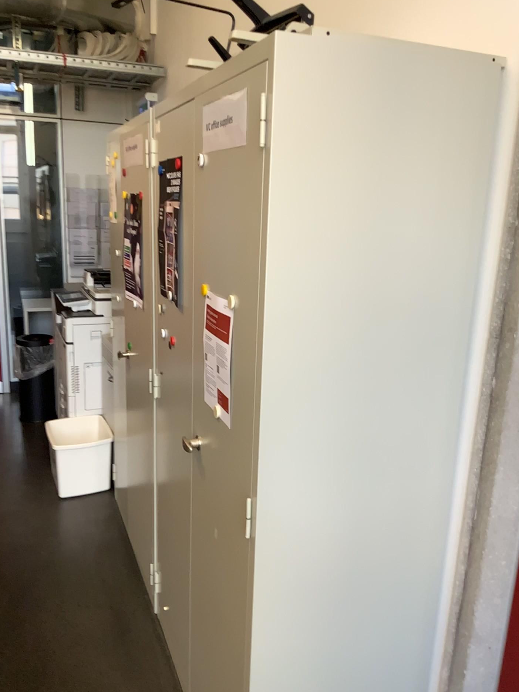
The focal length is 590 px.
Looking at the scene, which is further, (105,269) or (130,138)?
(105,269)

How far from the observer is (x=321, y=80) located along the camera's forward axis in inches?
41.7

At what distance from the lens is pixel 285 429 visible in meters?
1.21

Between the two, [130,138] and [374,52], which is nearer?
[374,52]

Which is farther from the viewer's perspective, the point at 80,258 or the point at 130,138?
the point at 80,258

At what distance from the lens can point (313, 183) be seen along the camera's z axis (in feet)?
3.61

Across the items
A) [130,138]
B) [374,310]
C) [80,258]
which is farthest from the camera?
[80,258]

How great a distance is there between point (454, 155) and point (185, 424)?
1.03 metres

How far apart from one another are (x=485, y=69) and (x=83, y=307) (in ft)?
9.59

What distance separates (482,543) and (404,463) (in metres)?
0.26

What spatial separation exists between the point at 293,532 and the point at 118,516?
1921 mm

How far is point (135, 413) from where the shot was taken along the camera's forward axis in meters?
2.45

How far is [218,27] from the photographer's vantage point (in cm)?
266

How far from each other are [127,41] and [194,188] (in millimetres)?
2719

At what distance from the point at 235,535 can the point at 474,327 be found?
0.73 m

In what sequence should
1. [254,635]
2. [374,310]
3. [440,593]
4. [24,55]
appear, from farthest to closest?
[24,55]
[440,593]
[254,635]
[374,310]

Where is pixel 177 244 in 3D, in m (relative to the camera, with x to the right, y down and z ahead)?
(-0.24, -0.30, 1.75)

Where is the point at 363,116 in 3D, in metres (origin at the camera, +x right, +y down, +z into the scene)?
(0.20, -0.43, 1.11)

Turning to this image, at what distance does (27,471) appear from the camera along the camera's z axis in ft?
11.4

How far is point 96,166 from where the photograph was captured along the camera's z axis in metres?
4.71

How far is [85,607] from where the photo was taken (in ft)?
7.74

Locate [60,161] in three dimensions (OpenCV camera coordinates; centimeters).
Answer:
(-155, -144, 456)

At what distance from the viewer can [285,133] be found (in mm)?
1055
